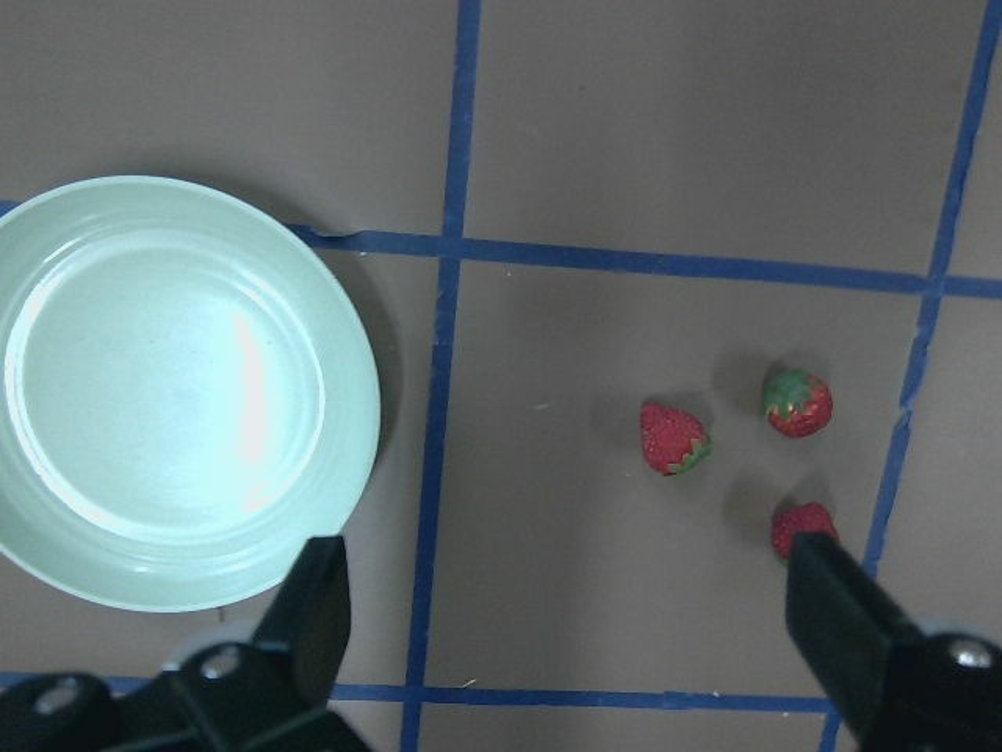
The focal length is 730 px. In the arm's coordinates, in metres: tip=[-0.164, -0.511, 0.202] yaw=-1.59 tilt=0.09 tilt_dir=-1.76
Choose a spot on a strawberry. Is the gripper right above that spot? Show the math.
Strawberry: at (677, 439)
Where the gripper would land: (510, 365)
Offset right in the image ≈ 0.076 m
Offset up in the image ≈ -0.033 m
Image right, in the arm's axes = (cos(yaw), sin(yaw)) = (cos(-1.59), sin(-1.59)) = (-0.019, -1.000)
Image up, in the arm's axes = (-sin(yaw), cos(yaw)) = (1.000, -0.019)
Move = offset right · image right + offset up · image up = 0.076 · (-0.019, -1.000) + (-0.033) · (1.000, -0.019) = (-0.034, -0.075) m
Goal = tip + move = (-0.164, -0.511) + (-0.034, -0.075) = (-0.198, -0.586) m
Distance to move = √((-0.034)² + (-0.075)²) = 0.082 m
Lined up (within 0.02 m)? 0.082 ≥ 0.02, so no
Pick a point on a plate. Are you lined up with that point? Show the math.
Plate: at (190, 415)
Where the gripper would land: (510, 365)
Offset right in the image ≈ -0.152 m
Offset up in the image ≈ -0.018 m
Image right, in the arm's axes = (cos(yaw), sin(yaw)) = (cos(-1.59), sin(-1.59)) = (-0.019, -1.000)
Image up, in the arm's axes = (-sin(yaw), cos(yaw)) = (1.000, -0.019)
Move = offset right · image right + offset up · image up = -0.152 · (-0.019, -1.000) + (-0.018) · (1.000, -0.019) = (-0.015, 0.152) m
Goal = tip + move = (-0.164, -0.511) + (-0.015, 0.152) = (-0.179, -0.359) m
Distance to move = √((-0.015)² + 0.152²) = 0.153 m
Lined up (within 0.02 m)? 0.153 ≥ 0.02, so no
